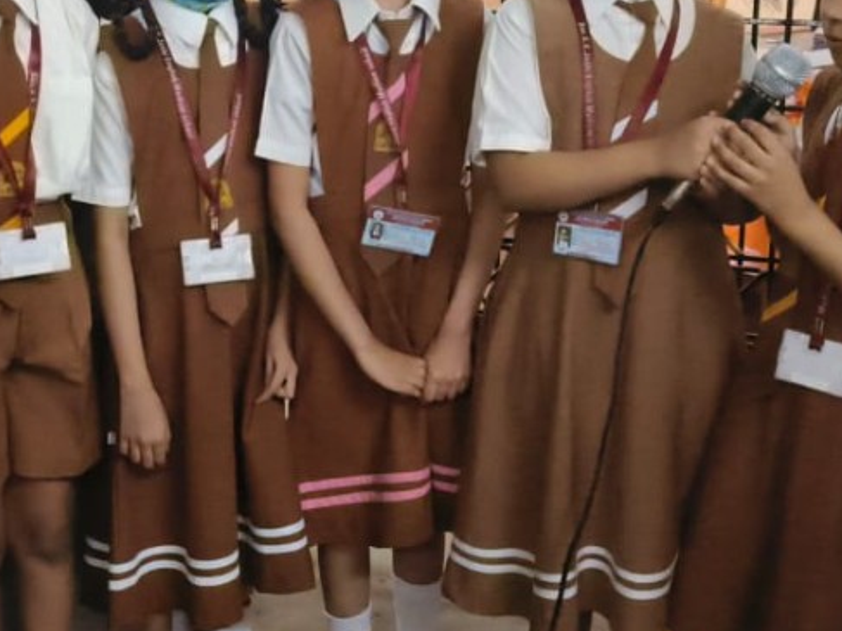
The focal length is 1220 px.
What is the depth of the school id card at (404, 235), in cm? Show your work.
Edges: (363, 224), (436, 237)
Real span ≈ 11.6 cm
Span in pixels = √((436 − 363)² + (237 − 224)²) = 74 px
Depth = focal length × real span ÷ span in pixels = 1220 × 11.6 ÷ 74 = 191.2 cm
